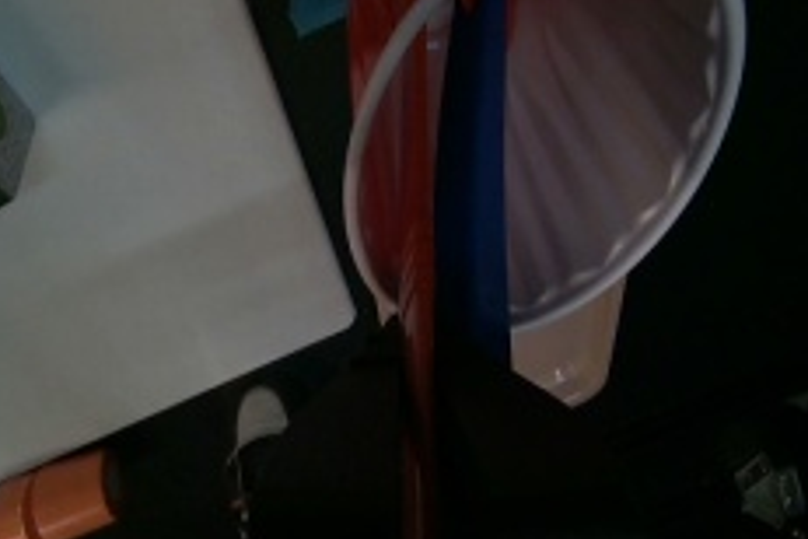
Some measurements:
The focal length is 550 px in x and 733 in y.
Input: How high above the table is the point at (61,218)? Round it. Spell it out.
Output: zero centimetres
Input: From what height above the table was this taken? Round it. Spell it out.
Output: twenty-one centimetres
